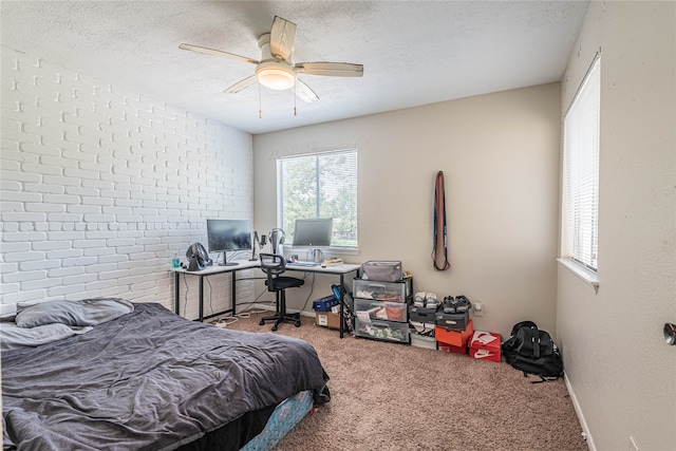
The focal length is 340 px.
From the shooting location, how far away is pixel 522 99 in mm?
3148

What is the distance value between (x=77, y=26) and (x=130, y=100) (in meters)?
1.07

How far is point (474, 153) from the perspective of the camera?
3.37m

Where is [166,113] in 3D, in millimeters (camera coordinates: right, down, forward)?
(-1818, -1186, 3578)

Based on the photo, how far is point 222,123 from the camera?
425 cm

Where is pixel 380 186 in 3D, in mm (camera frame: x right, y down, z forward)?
(490, -448, 3869)

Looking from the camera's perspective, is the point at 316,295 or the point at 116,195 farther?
the point at 316,295

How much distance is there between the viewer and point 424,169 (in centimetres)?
363

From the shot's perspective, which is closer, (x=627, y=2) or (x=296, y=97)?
(x=627, y=2)

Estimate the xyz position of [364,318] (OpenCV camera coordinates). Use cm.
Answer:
(28, 96, 348)

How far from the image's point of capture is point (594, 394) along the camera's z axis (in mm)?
1772

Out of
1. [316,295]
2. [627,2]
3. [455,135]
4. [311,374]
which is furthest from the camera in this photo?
[316,295]

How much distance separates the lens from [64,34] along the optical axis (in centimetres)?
231

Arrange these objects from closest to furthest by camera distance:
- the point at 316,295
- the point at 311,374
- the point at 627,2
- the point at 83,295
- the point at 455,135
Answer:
1. the point at 627,2
2. the point at 311,374
3. the point at 83,295
4. the point at 455,135
5. the point at 316,295

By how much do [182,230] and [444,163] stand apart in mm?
2954

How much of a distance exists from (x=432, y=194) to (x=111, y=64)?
3.11m

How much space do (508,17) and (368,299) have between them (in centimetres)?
260

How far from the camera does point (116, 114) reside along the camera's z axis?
3152mm

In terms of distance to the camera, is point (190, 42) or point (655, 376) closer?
point (655, 376)

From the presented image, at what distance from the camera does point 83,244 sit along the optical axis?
292cm

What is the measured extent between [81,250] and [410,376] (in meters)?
2.96

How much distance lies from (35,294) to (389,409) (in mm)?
2803

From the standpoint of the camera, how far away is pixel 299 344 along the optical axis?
7.04 ft
